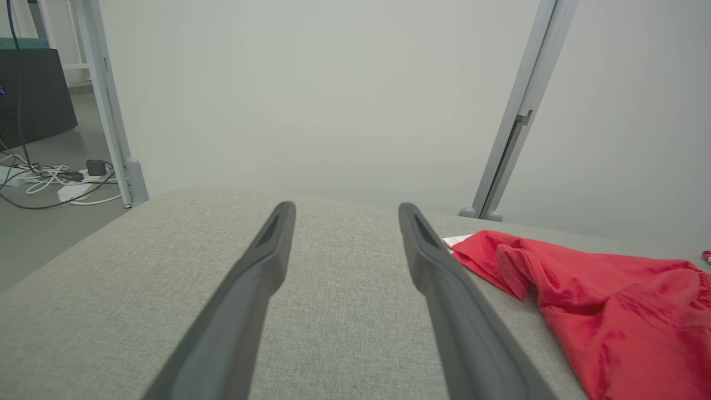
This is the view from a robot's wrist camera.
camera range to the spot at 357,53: 57.6cm.
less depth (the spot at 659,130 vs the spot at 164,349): The spot at 164,349.
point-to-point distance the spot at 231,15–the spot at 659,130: 96.9cm.
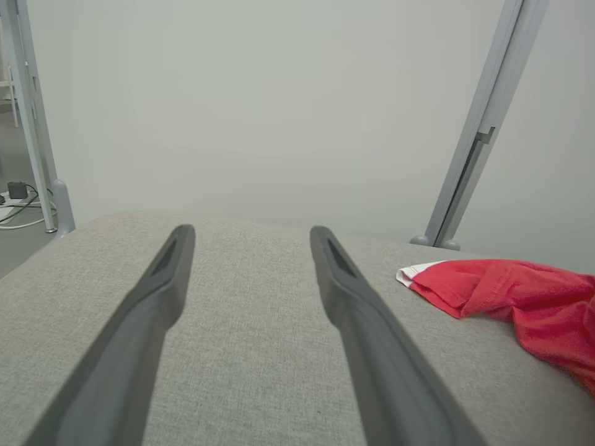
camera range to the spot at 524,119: 61.2cm.
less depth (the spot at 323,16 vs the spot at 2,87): The spot at 323,16.
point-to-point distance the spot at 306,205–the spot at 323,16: 38.3cm.
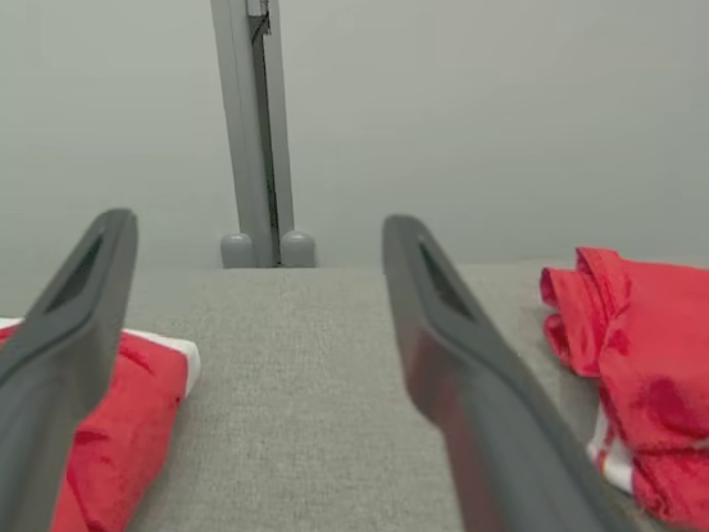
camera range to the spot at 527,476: 6.9cm.
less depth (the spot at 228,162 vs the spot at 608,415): The spot at 608,415.
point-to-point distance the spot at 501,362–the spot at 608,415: 22.4cm.
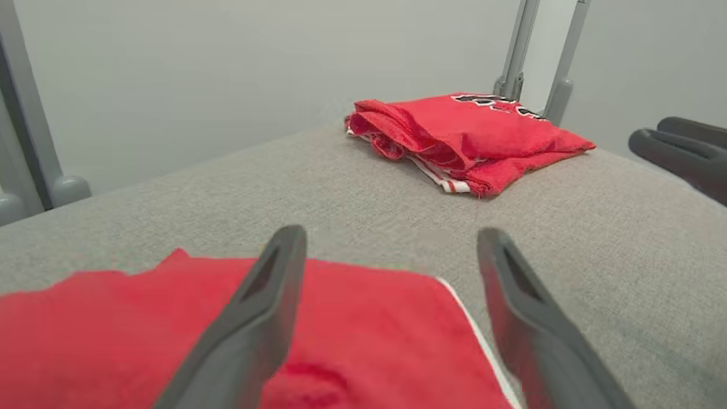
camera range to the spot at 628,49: 73.9cm.
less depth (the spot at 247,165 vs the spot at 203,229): The spot at 203,229.
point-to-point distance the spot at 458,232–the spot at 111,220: 21.4cm.
